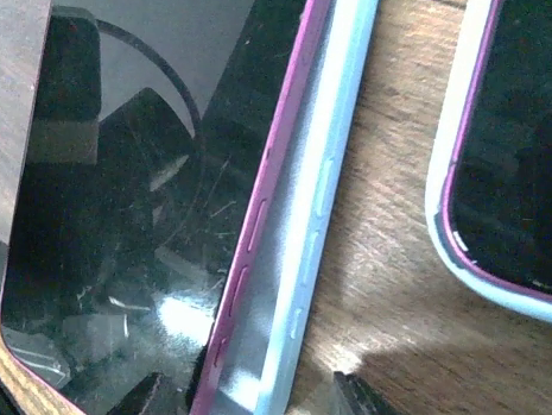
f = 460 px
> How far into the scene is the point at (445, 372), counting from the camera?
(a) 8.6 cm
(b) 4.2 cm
(a)
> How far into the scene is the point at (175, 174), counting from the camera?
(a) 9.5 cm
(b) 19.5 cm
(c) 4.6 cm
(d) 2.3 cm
(a)
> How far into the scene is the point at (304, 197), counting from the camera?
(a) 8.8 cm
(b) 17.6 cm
(a)
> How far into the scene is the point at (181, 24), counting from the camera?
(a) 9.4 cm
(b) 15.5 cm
(a)
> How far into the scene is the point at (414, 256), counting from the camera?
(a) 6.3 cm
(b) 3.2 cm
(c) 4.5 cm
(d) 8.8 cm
(d)
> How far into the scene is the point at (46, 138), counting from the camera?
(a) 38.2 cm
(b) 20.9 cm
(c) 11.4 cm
(c)
